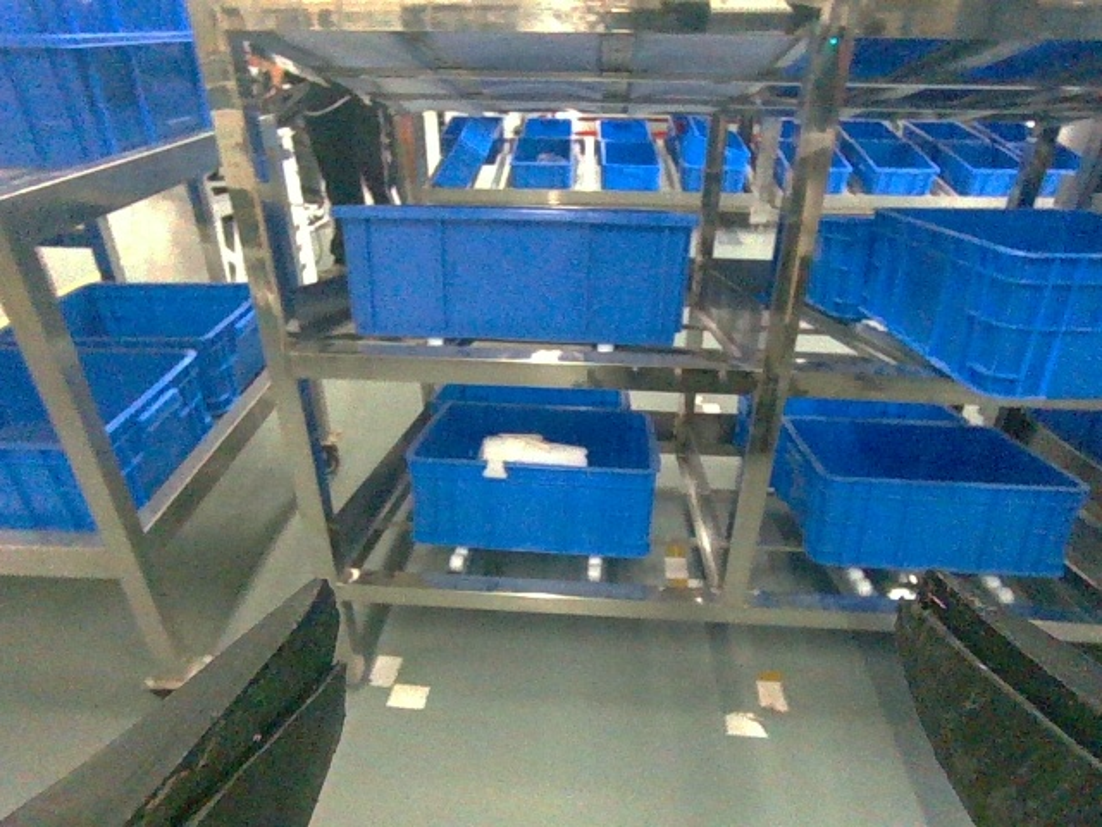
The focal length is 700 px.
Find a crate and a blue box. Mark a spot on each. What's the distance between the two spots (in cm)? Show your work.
Crate: pixel (548, 509), depth ≈ 116.8 cm
Blue box: pixel (143, 404), depth ≈ 109.2 cm
Gap across the image ≈ 65.9 cm
Depth gap = 116.8 − 109.2 = 7.6 cm
Straight-line distance = √(gap across the image² + depth gap²) = √(65.9² + 7.6²) = 66.3 cm
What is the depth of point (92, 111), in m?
0.991
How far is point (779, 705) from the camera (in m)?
1.264
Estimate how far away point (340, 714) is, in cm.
10.5
